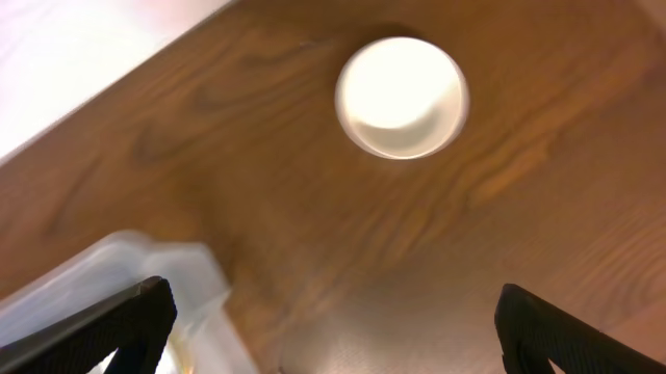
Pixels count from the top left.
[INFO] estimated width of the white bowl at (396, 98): 12.7 cm
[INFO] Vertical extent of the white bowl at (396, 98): 4.3 cm
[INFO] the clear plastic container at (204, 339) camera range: 37.0 cm
